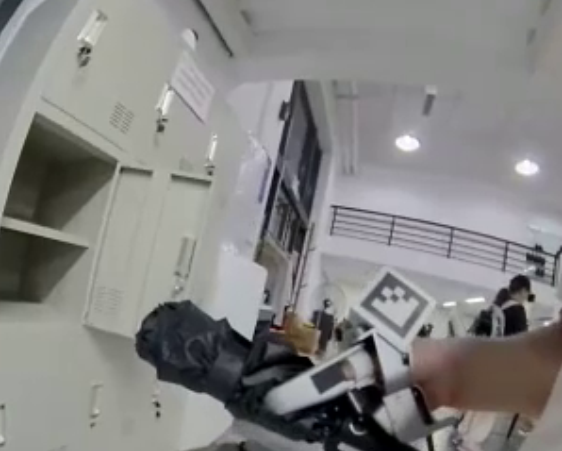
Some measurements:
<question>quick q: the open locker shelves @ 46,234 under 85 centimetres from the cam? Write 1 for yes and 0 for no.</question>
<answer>1</answer>
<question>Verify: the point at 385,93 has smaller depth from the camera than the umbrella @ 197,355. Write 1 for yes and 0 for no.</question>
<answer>0</answer>
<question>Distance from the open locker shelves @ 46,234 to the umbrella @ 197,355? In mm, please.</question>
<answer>My estimate is 529 millimetres.</answer>
